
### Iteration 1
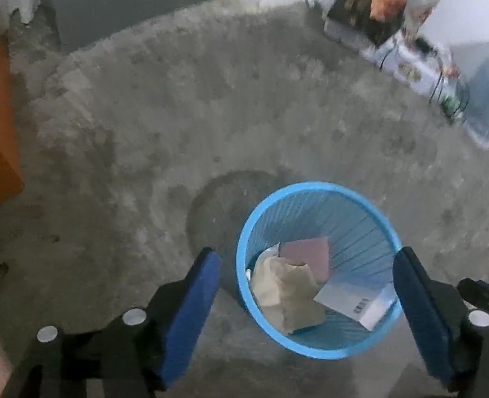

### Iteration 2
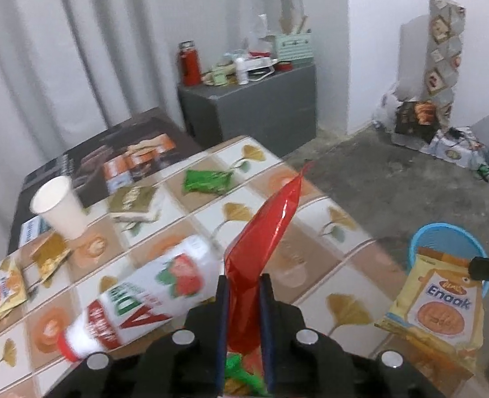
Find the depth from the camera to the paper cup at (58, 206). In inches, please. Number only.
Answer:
12.6
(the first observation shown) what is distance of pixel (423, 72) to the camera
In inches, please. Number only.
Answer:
35.6
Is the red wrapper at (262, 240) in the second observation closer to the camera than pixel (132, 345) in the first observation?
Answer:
no
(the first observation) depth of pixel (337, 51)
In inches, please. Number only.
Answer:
38.0
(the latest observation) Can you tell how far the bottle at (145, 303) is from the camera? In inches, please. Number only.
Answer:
8.7
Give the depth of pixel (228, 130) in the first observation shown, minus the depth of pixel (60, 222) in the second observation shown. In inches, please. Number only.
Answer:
15.5
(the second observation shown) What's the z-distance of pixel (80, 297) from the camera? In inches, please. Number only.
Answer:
11.6
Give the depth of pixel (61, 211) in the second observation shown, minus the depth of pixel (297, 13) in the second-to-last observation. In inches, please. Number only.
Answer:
-27.4
